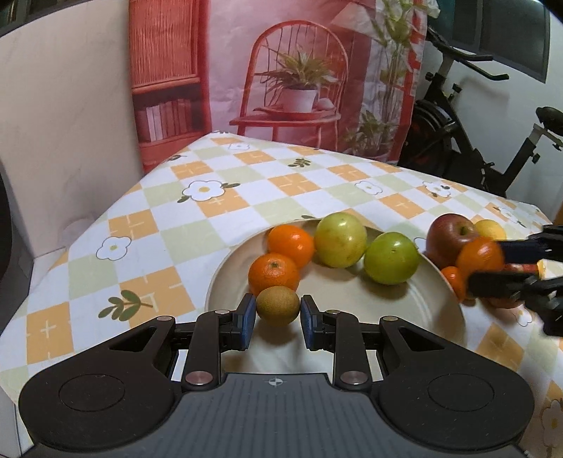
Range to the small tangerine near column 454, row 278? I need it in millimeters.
192

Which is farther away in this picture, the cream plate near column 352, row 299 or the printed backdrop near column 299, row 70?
printed backdrop

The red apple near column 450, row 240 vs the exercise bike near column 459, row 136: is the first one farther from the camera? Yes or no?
no

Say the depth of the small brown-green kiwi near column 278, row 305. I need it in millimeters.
151

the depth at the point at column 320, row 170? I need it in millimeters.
407

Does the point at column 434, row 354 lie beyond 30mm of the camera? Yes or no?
yes

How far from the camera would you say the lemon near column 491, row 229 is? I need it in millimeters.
224

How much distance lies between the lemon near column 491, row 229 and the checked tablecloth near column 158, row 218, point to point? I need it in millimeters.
381

